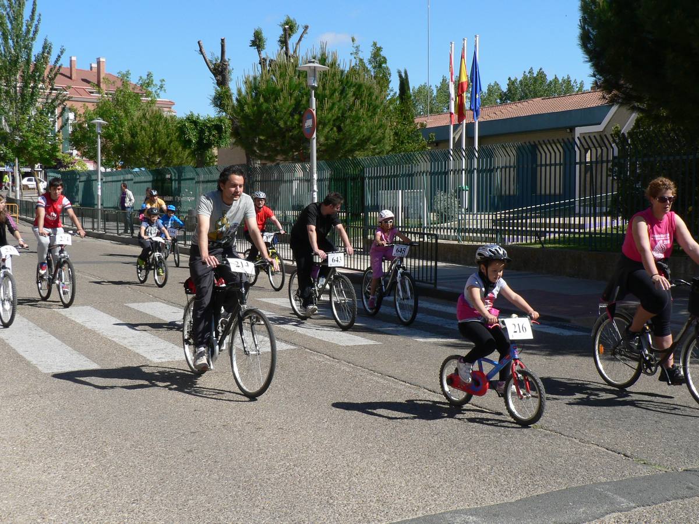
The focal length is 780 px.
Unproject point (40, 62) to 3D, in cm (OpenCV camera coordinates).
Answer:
(-1715, -1110, 4328)

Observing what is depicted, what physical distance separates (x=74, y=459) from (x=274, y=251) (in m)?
9.54

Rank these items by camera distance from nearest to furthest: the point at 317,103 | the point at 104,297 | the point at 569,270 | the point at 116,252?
the point at 104,297 → the point at 569,270 → the point at 116,252 → the point at 317,103

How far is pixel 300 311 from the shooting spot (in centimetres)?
1055

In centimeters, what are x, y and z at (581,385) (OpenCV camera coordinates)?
(201, 107, 678)

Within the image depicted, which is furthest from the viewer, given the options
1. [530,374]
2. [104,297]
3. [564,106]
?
[564,106]

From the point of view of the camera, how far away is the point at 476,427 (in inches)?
215

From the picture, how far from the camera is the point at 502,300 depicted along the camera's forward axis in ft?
39.3

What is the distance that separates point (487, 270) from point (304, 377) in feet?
7.32

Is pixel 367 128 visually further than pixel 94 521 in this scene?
Yes

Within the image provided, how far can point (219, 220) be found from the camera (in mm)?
6613

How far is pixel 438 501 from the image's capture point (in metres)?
4.05

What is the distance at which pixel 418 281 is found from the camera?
14.1 metres

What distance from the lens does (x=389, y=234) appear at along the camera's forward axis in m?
10.5

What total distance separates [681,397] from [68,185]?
39968mm

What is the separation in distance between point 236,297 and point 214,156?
45695mm

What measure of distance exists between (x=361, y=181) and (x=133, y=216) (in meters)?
13.0

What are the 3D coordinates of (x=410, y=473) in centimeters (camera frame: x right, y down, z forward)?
(35, 122, 450)

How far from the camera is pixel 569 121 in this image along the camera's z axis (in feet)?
110

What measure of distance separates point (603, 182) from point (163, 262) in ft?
26.8

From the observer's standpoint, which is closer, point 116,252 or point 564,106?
point 116,252

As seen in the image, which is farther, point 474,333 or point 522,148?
point 522,148

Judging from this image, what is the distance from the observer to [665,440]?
513 cm
